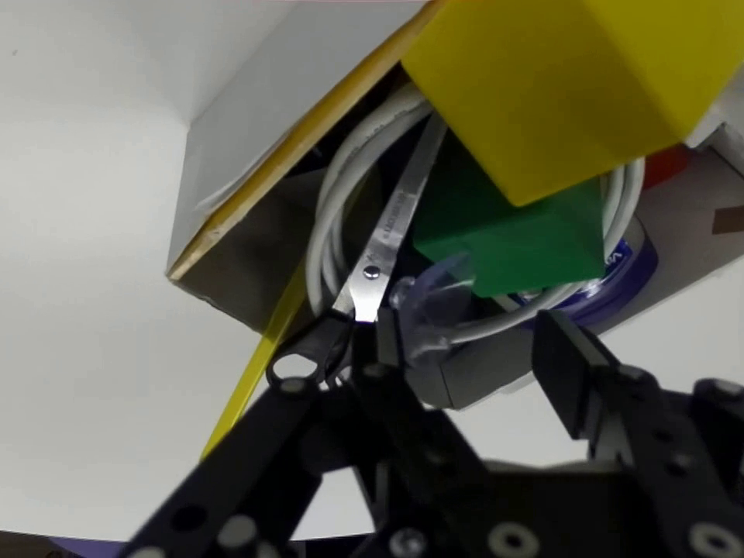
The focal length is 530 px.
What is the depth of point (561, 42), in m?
0.100
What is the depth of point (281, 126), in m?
0.160
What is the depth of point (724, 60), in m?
0.104
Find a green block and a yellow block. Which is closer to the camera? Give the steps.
Green block: pixel (527, 241), depth: about 17.2 cm
Yellow block: pixel (558, 93), depth: about 10.7 cm
Depths: 10.7 < 17.2
Answer: yellow block
